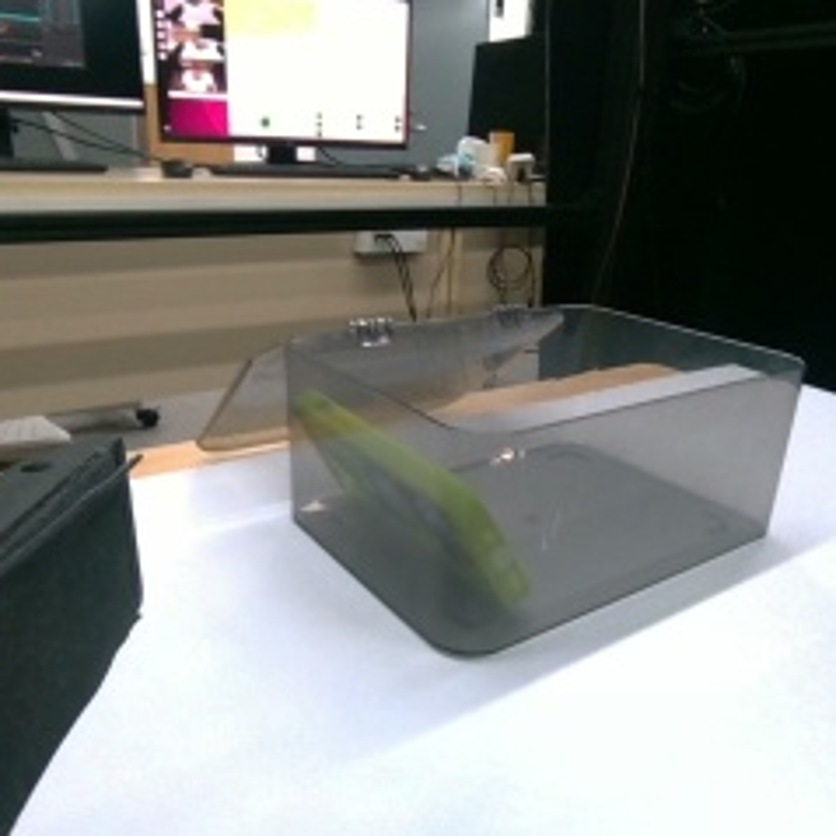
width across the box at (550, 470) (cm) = 25.2
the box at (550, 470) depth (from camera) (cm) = 29.1
